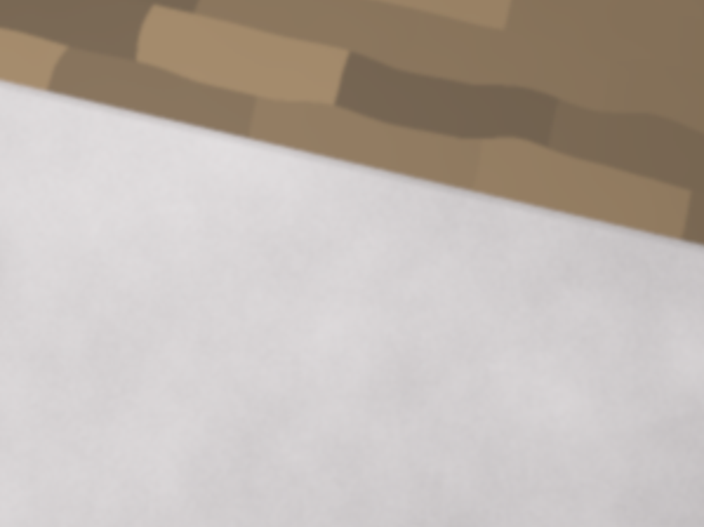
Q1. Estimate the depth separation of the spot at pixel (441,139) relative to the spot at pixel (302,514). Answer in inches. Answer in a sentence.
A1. The gap is 28.5 inches.

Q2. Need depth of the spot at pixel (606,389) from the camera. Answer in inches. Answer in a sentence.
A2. The camera is 10.4 inches from the spot at pixel (606,389).

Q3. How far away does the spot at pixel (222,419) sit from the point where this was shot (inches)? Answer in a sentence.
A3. It's 10.0 inches away.

